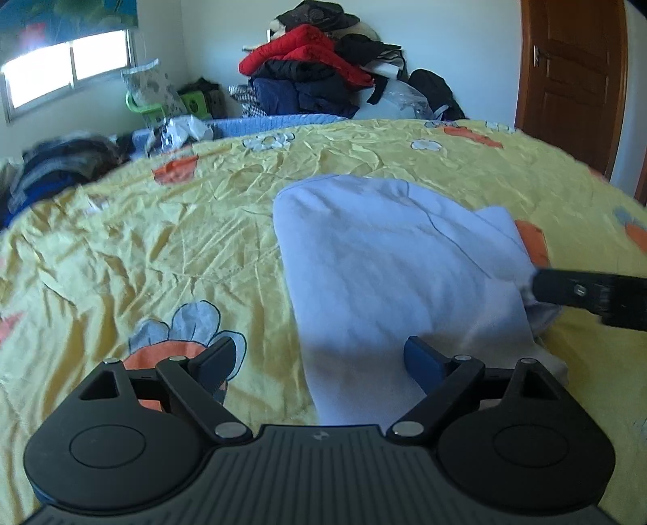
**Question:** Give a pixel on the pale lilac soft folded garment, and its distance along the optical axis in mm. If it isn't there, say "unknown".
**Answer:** 388,258, 205 millimetres

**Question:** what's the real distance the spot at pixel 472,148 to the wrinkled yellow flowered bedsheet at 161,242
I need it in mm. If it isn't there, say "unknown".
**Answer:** around 522 millimetres

